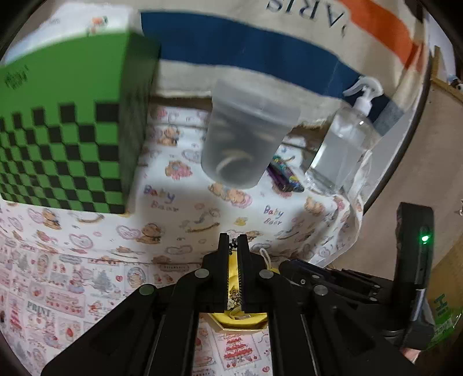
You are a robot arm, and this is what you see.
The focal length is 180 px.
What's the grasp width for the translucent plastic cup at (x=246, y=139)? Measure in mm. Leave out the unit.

79

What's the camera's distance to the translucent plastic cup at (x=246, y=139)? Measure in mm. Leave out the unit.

160

